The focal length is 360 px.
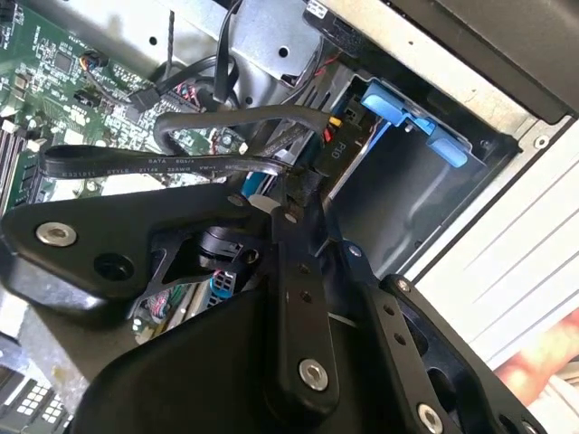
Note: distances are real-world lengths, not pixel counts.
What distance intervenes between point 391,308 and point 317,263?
2.2cm

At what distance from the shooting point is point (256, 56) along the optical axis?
0.185 metres

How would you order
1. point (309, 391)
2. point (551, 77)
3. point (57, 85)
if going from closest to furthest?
1. point (309, 391)
2. point (551, 77)
3. point (57, 85)

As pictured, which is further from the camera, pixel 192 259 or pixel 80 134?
pixel 80 134

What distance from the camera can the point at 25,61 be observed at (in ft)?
0.868

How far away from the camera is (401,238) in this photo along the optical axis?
0.186 metres

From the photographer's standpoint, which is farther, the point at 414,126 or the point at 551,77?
the point at 414,126

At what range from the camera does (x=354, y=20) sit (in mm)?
114

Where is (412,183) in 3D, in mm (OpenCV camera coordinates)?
(70, -19, 203)

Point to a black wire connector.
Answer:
[329,150]

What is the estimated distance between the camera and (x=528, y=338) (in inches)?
15.82

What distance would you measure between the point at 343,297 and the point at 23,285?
0.247ft

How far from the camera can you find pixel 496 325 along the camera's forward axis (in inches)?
15.41

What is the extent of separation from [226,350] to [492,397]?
0.061 m

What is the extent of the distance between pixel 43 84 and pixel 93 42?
0.050 meters

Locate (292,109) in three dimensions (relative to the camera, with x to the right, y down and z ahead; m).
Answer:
(0.002, -0.043, 0.144)

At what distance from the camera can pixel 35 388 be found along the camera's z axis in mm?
326

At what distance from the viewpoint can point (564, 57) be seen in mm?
115

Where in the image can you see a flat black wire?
[136, 164]
